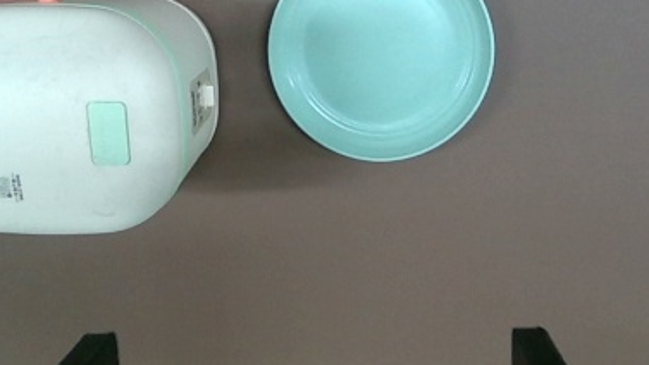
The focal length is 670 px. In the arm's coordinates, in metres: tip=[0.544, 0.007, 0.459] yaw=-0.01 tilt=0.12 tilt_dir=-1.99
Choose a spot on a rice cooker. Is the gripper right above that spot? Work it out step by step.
Rice cooker: at (57, 112)
Spot straight below the gripper: (378, 34)
Offset right in the picture ≈ -0.208 m
Offset up in the picture ≈ -0.022 m
Picture right, in the arm's axes = (cos(yaw), sin(yaw)) = (cos(-0.01), sin(-0.01)) = (1.000, -0.010)
Picture up, in the arm's axes = (-sin(yaw), cos(yaw)) = (0.010, 1.000)
Move = offset right × picture right + offset up × picture up = -0.208 × (1.000, -0.010) + (-0.022) × (0.010, 1.000) = (-0.208, -0.020) m
Target = tip + move = (0.544, 0.007) + (-0.208, -0.020) = (0.336, -0.013) m
Length of the move = √((-0.208)² + (-0.020)²) = 0.209 m
Lined up (within 0.02 m)? 0.209 ≥ 0.02, so no
